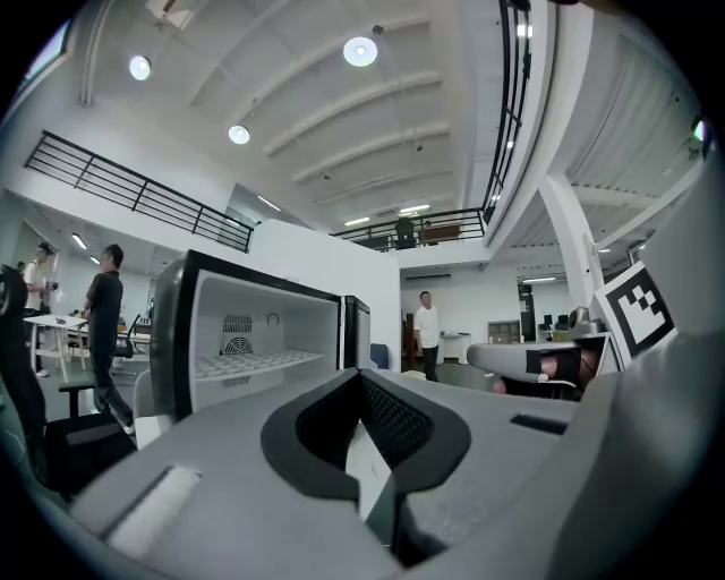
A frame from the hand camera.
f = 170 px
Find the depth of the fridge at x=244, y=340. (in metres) 0.402
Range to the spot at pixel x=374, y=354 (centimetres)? 218.6
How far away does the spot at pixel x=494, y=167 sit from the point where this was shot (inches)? 87.8
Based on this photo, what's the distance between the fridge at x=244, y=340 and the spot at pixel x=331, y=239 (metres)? 2.697
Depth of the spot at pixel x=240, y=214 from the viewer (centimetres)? 399.4
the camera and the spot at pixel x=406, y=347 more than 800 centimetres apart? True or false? False
